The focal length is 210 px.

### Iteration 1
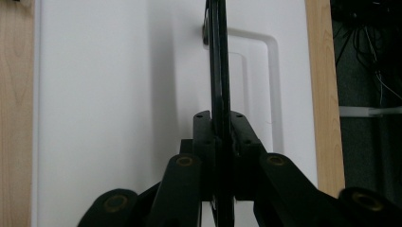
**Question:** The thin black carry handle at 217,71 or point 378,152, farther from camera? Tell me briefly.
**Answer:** That would be point 378,152.

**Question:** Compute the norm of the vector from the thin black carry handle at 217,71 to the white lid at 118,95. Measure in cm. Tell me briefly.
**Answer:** About 18.7 cm.

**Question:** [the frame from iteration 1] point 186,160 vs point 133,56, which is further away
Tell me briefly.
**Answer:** Farther: point 133,56

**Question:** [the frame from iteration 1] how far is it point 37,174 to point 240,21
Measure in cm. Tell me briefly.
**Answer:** Roughly 32.1 cm.


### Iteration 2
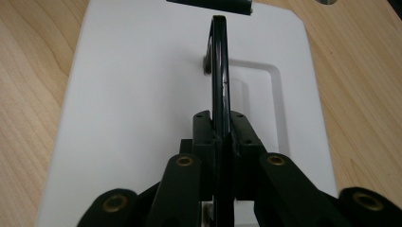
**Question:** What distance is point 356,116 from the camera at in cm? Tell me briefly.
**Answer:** Somewhere near 21.4 cm.

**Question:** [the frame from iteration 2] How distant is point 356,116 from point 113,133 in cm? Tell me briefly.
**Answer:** That's roughly 23.6 cm.

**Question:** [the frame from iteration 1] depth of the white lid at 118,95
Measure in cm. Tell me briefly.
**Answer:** I'd estimate 24.7 cm.

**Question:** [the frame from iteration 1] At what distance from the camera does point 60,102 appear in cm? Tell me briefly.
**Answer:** It's 22.5 cm away.

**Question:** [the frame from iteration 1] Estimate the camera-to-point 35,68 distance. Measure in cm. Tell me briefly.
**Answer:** 21.8 cm or so.

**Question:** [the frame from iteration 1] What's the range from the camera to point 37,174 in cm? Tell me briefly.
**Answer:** Estimated at 21.3 cm.

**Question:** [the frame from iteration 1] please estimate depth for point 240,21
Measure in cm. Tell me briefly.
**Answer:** About 30.9 cm.

